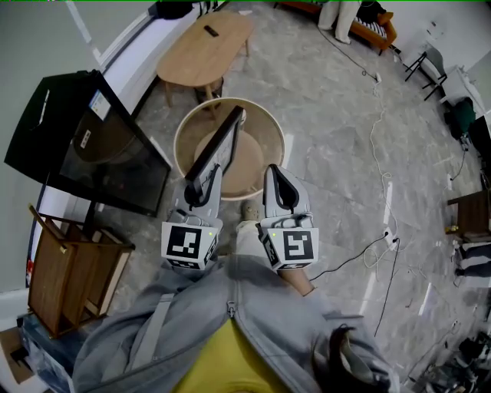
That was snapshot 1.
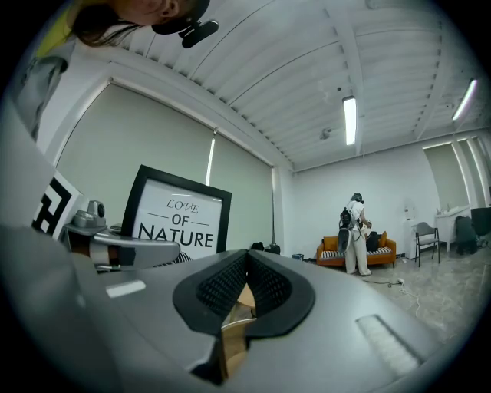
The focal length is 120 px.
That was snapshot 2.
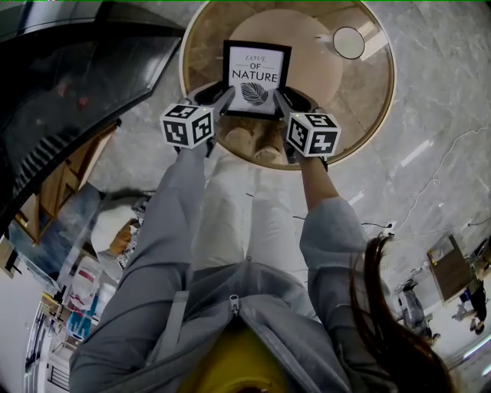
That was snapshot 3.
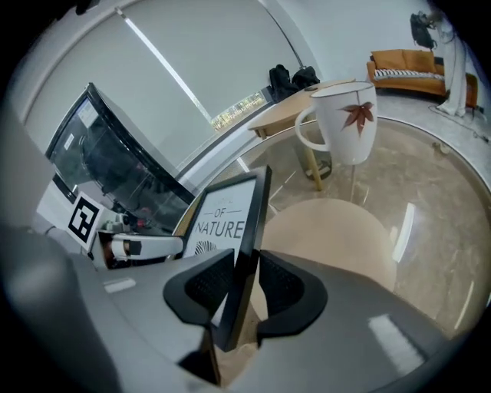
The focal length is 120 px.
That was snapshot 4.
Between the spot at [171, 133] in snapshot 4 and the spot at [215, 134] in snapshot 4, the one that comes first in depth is the spot at [171, 133] in snapshot 4.
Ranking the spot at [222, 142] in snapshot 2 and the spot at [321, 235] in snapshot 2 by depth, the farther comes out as the spot at [321, 235] in snapshot 2.
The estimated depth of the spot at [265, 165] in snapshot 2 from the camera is 9 feet.
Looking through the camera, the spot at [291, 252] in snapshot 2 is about 9 feet away.
